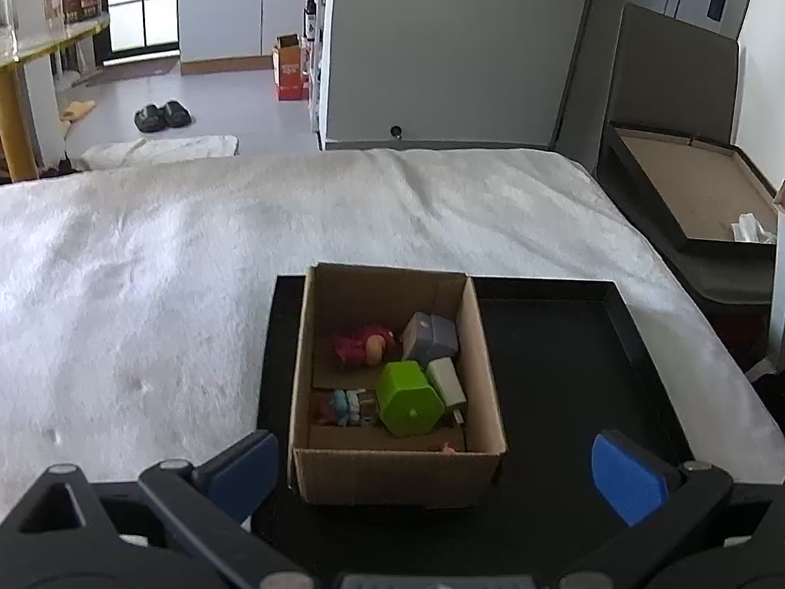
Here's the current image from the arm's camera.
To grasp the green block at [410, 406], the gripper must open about 5.0 cm.
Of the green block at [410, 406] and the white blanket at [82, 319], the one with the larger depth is the white blanket.
